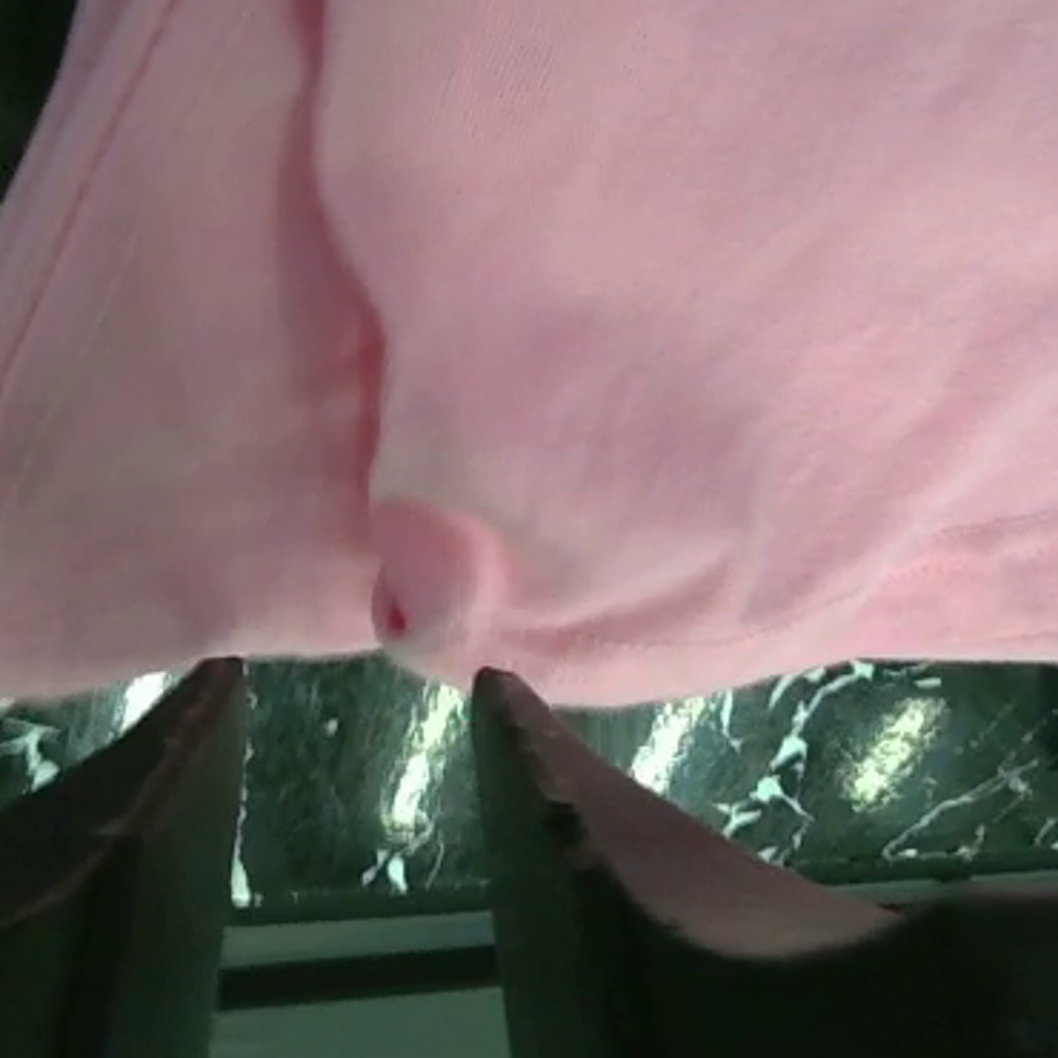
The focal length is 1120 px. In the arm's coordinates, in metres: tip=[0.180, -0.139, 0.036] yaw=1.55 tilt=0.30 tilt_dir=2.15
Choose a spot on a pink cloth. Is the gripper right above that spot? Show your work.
Pink cloth: pixel (619, 278)
Where the gripper would land: (332, 611)
Gap right in the picture ≈ 0.036 m
Gap up in the picture ≈ 0.049 m
Picture right, in the arm's axes = (cos(yaw), sin(yaw)) = (cos(1.55), sin(1.55)) = (0.021, 1.000)
Picture up, in the arm's axes = (-sin(yaw), cos(yaw)) = (-1.000, 0.021)
Move = gap right × picture right + gap up × picture up = 0.036 × (0.021, 1.000) + 0.049 × (-1.000, 0.021) = (-0.048, 0.037) m
New position = tip + move = (0.180, -0.139) + (-0.048, 0.037) = (0.132, -0.102) m
Distance to move = √((-0.048)² + 0.037²) = 0.061 m
Lined up (within 0.02 m)? 0.061 ≥ 0.02, so no
